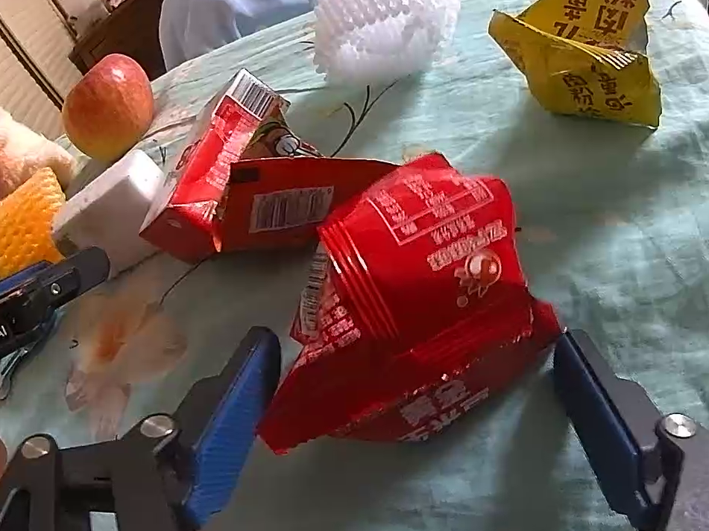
Horizontal move in the image needed to bring the red carton seen at (248, 194) to the yellow wrapper seen at (591, 60): right.
Horizontal move in the image needed to bring the red carton seen at (248, 194) to the crumpled red wrapper seen at (420, 299): right.
Considering only the image's vertical axis, the way the yellow wrapper seen at (591, 60) lies from the red carton seen at (248, 194) is up.
